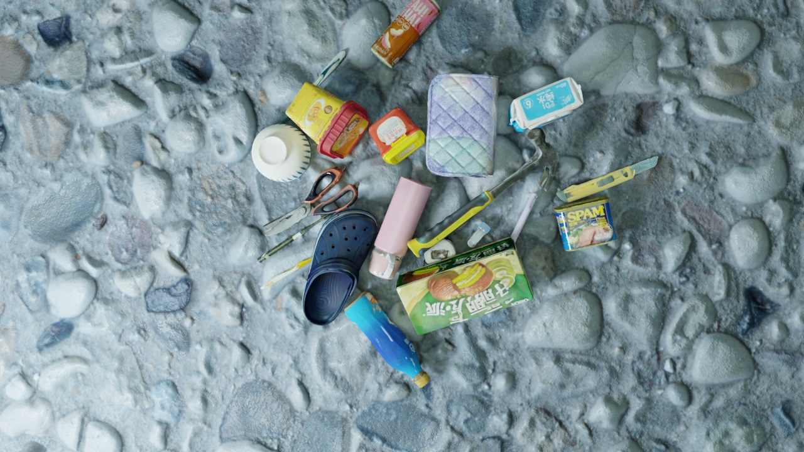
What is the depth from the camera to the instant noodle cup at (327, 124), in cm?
111.0
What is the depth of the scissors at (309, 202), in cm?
116.6
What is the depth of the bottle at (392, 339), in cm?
115.0
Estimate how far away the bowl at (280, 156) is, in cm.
114.3
